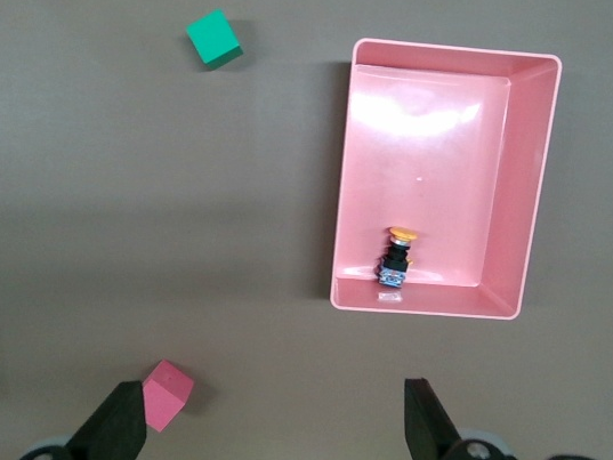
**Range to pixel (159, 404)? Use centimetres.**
61.7 centimetres from the camera.

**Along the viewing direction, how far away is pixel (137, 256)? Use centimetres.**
Estimated at 63.4 centimetres.

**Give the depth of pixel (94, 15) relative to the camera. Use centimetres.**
About 56.8 centimetres.

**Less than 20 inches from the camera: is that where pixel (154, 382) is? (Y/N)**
N

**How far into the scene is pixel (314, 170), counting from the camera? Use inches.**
Close to 24.2 inches.

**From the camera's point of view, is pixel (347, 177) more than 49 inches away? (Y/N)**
N

